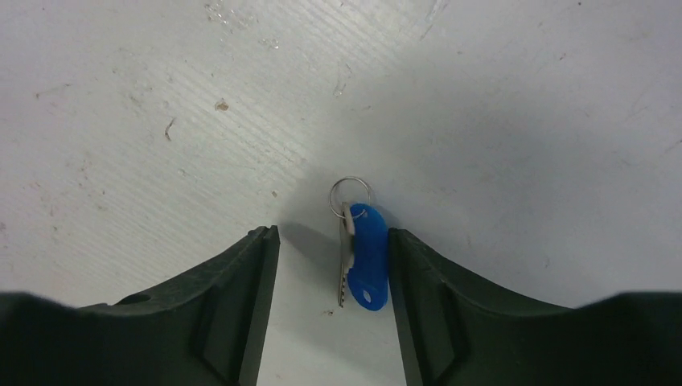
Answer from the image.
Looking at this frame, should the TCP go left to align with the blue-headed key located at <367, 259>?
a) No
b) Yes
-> a
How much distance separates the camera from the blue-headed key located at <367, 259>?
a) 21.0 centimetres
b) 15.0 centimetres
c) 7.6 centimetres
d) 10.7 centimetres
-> b
